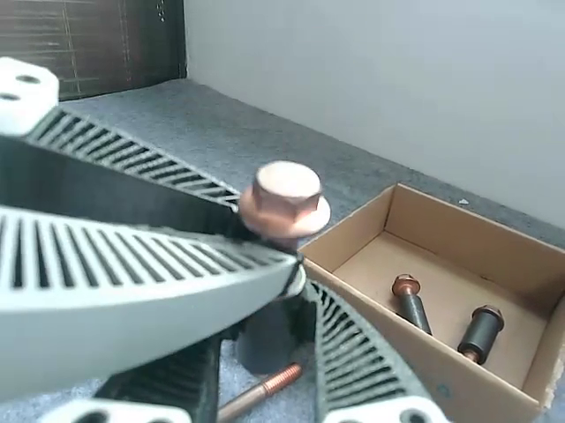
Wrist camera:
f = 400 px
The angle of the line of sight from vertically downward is 57 degrees.
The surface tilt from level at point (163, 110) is 0 degrees.
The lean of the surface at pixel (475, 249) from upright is 3 degrees.
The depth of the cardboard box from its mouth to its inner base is 52 mm.
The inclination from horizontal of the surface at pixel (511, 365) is 1 degree.
